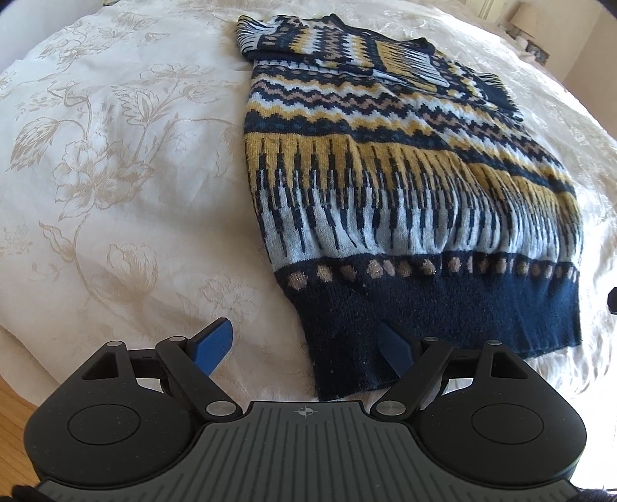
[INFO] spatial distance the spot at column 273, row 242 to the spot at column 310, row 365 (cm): 7.3
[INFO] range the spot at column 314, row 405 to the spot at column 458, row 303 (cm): 15.2
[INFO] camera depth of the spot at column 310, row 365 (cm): 15.4
